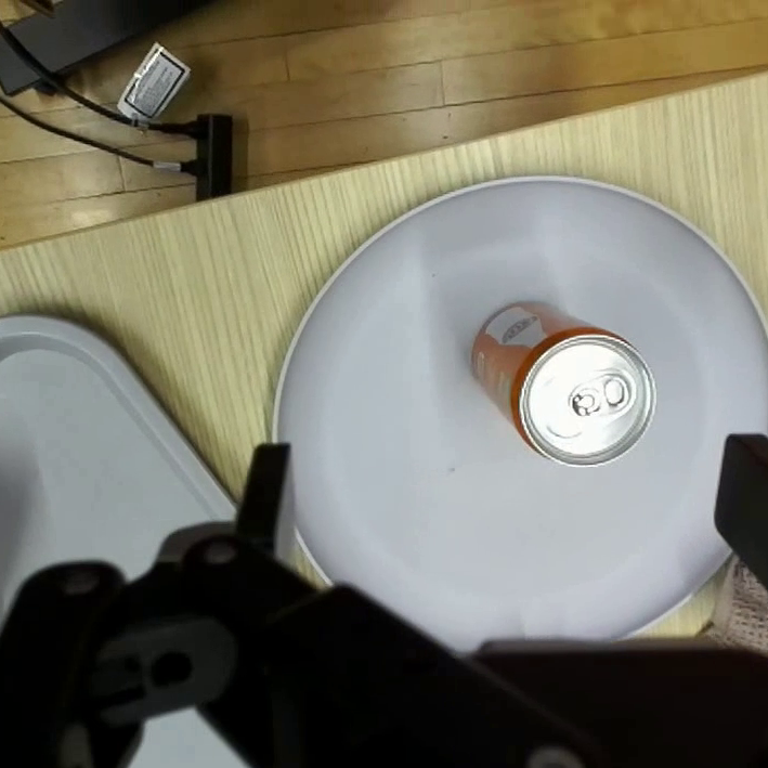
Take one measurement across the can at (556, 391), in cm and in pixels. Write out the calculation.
Real size ≈ 5.3 cm
Endpoints: (530, 445), (590, 325)
Apparent size = √((590 - 530)² + (445 - 325)²) = 134 px
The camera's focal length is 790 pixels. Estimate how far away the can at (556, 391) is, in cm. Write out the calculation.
Distance = focal length × real size / apparent size = 790 × 5.3 / 134 = 31.2 cm
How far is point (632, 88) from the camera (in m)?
1.076
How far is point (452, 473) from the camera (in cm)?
42.8
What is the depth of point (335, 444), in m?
0.421
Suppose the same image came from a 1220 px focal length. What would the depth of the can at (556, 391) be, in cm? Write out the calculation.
Distance = focal length × real size / apparent size = 1220 × 5.3 / 134 = 48.3 cm
